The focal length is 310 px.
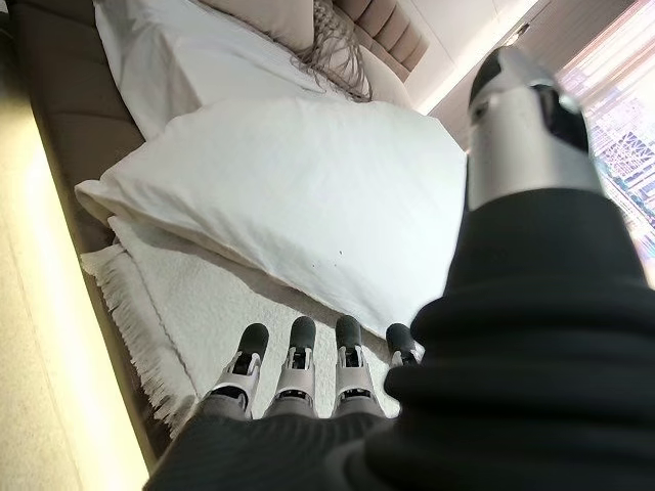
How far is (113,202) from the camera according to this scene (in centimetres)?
42.8

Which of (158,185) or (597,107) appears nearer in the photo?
(158,185)

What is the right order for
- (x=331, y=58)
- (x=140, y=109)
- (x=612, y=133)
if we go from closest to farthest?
1. (x=140, y=109)
2. (x=331, y=58)
3. (x=612, y=133)

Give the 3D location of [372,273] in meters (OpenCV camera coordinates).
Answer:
(0.063, 0.031, 0.441)

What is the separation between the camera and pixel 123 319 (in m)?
0.420

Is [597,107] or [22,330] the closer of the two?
[22,330]

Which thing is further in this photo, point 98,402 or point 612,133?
point 612,133

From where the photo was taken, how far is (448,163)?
893 millimetres

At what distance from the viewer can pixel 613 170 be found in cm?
198.1

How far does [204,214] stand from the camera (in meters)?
0.390

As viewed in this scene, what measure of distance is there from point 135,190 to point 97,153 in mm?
233

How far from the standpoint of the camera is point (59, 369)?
0.497 metres

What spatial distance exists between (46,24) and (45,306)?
620 mm

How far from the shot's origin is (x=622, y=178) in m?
1.954

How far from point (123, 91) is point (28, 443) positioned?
63.7 cm

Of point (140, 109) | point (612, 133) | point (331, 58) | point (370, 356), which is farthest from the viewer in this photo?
point (612, 133)

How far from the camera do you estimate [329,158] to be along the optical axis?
529 millimetres

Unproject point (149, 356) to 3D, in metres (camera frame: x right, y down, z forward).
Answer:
(-0.226, 0.133, 0.401)

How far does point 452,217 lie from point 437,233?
157 millimetres

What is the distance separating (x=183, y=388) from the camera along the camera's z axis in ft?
1.247

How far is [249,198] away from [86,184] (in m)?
0.237

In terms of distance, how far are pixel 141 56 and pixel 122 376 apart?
0.623 meters

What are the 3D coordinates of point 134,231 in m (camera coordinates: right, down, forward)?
(-0.263, -0.028, 0.430)
